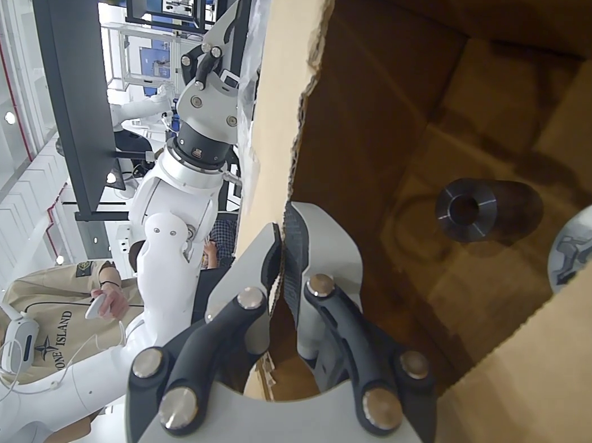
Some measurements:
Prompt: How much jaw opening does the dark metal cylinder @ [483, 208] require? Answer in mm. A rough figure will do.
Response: Approximately 36 mm

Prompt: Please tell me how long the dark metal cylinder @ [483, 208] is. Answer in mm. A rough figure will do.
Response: Approximately 63 mm

